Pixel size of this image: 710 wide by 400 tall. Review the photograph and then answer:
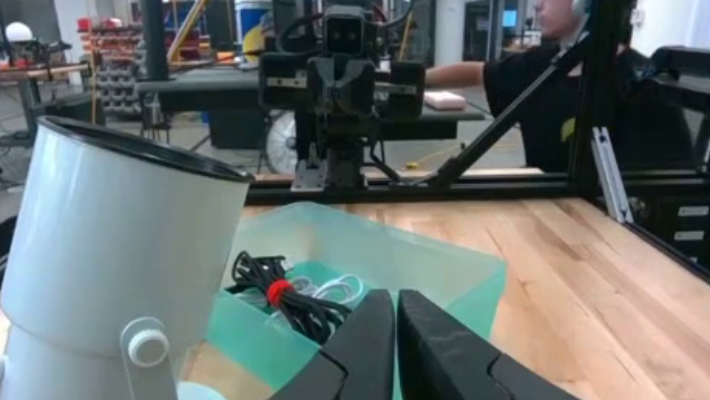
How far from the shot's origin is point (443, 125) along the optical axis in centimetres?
112.1

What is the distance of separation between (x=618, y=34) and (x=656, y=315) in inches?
16.13

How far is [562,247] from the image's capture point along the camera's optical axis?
0.590 m

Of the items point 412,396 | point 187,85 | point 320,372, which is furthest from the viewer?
point 187,85

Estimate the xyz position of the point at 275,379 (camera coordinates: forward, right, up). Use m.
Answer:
(0.352, -0.057, -0.129)

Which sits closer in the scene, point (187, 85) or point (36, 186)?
point (36, 186)

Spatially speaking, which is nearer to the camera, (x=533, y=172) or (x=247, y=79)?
(x=533, y=172)

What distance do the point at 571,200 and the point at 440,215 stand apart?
0.690 ft

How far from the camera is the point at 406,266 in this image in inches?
18.38

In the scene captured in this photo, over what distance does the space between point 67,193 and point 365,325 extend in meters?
0.167

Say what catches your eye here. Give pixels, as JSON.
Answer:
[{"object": "white coiled cable", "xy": [335, 284]}, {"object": "person", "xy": [561, 34]}]

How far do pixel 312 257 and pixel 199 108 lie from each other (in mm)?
677

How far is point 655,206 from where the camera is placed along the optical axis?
0.754 m

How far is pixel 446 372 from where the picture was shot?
0.068 meters

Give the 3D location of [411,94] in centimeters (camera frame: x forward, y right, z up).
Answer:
(56.5, 6.3, 11.7)

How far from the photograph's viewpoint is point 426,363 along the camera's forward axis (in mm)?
77

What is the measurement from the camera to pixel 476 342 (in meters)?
0.077

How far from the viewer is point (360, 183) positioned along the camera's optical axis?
76.1cm
